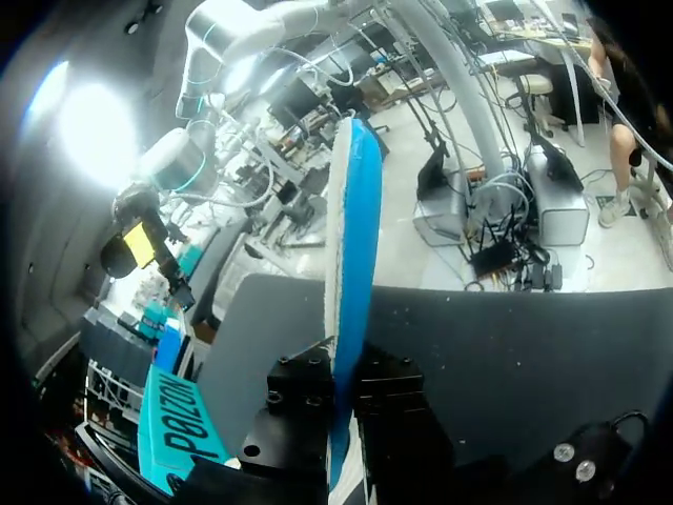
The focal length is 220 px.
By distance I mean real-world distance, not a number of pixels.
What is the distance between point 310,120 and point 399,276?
171.6cm

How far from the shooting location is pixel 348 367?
0.083 metres

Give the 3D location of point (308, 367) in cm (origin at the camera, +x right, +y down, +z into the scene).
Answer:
(-1.3, 4.2, 7.9)

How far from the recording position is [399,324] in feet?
0.745

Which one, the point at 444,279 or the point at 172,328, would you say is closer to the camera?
the point at 444,279

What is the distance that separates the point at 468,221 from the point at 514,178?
29.2 cm

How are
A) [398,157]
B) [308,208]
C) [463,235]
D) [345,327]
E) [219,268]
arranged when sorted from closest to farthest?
[345,327]
[463,235]
[219,268]
[398,157]
[308,208]

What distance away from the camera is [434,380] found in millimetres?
167

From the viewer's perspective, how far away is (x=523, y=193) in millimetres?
625

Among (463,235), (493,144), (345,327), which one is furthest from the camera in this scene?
(463,235)

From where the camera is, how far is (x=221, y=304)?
110.2 cm

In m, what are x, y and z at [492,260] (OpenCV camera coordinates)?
(0.617, 0.004, 0.769)

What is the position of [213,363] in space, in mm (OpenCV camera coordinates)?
(-339, 273, 467)

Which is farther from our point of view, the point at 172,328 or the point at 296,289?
the point at 172,328

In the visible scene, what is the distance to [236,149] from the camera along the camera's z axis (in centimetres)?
146.8

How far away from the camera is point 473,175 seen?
876 mm

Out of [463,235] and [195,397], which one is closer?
[195,397]

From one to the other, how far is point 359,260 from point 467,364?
15.8cm

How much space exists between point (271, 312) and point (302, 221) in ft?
6.180

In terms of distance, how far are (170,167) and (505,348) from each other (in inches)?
20.99

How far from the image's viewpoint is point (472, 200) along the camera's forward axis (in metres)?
0.735

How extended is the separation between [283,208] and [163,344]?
1751mm

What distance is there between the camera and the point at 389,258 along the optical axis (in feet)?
4.342
